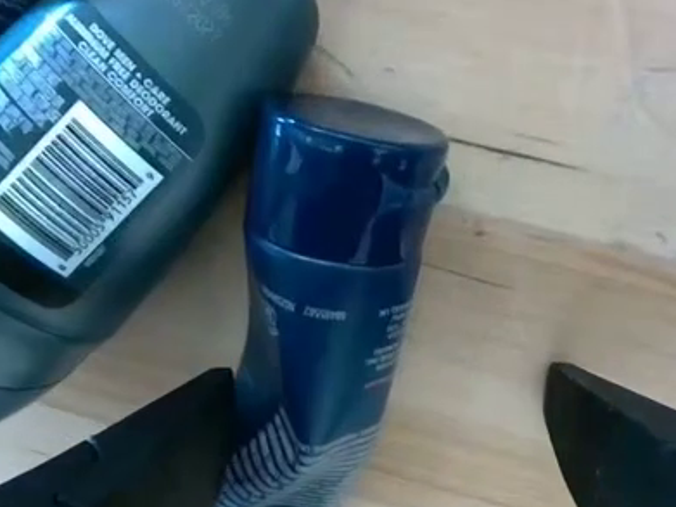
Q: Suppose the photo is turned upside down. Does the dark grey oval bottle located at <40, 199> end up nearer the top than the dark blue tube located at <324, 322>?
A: no
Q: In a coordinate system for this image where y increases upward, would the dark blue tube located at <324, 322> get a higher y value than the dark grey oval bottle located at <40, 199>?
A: no
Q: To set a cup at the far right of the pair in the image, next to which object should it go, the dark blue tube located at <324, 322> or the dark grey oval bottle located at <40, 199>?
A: the dark blue tube
